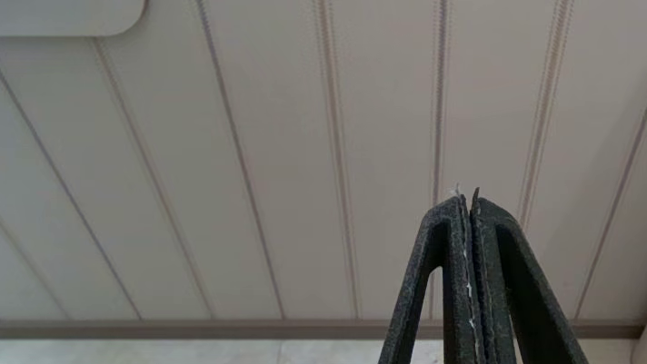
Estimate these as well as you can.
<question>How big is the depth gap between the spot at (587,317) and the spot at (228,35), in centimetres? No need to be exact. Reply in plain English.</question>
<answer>The spot at (587,317) is 25 cm farther back.</answer>
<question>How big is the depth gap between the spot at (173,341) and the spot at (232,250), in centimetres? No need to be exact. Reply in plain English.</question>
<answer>The spot at (173,341) is 13 cm farther back.</answer>
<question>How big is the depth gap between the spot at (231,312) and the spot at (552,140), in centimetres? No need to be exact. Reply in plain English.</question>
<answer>The spot at (231,312) is 29 cm farther back.</answer>
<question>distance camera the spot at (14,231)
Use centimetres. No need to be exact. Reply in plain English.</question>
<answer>It's 88 cm away.</answer>
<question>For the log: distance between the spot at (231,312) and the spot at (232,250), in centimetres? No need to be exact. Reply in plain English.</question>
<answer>They're about 15 cm apart.</answer>
